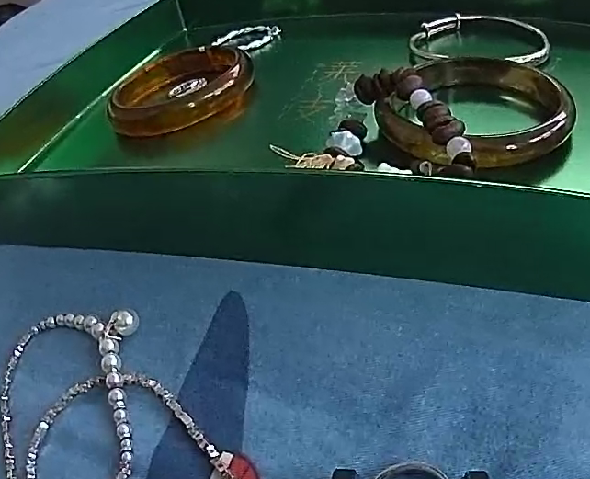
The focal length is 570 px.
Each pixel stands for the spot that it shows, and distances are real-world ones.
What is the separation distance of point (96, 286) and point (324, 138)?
0.336ft

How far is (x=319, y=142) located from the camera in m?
0.220

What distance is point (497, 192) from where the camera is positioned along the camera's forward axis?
0.128 meters

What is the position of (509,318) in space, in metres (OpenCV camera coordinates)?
(0.055, 0.020, 0.138)

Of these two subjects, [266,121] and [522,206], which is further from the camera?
[266,121]

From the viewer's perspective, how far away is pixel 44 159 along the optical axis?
0.908 feet

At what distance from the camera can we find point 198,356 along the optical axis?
0.498ft

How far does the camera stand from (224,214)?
0.548ft

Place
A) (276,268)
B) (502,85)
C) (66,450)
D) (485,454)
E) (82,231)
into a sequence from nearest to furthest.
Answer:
(485,454), (66,450), (276,268), (82,231), (502,85)

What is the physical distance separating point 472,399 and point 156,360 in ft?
0.284

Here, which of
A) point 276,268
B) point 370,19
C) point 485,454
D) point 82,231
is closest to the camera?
point 485,454

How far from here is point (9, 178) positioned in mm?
198

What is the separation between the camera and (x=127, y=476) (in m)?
0.129

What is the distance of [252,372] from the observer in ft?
0.471

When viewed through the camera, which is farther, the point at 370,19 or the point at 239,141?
the point at 370,19

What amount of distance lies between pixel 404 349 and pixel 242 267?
60 mm

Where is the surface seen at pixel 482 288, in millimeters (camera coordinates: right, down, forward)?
(51, 13, 147)

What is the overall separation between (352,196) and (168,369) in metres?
0.068

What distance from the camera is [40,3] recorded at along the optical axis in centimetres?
86.3

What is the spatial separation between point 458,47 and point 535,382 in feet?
0.667

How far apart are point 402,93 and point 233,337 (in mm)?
106

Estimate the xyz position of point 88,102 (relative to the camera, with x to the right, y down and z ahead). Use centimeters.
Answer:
(-12.1, -8.2, 30.9)
